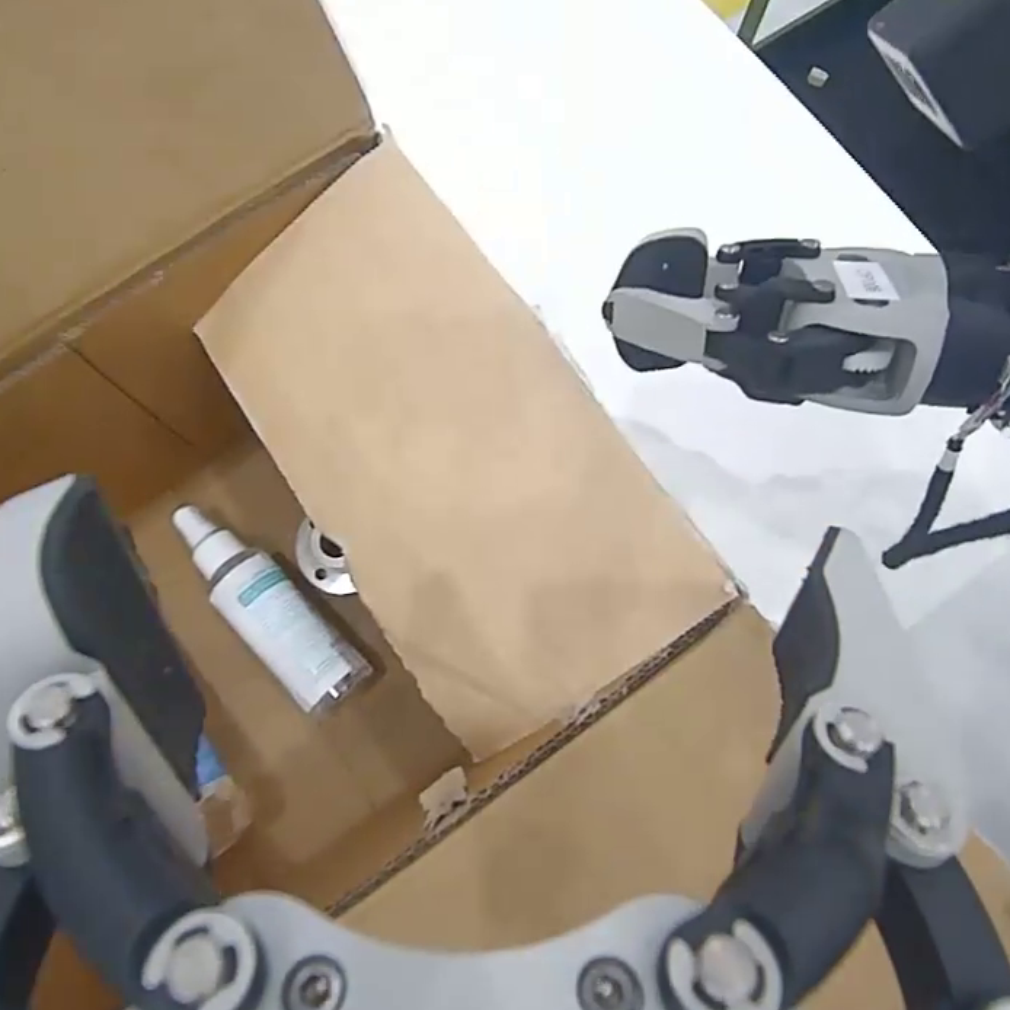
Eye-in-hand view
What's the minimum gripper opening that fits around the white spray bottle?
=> 1.6 in.
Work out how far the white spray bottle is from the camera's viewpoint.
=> 14.1 in.
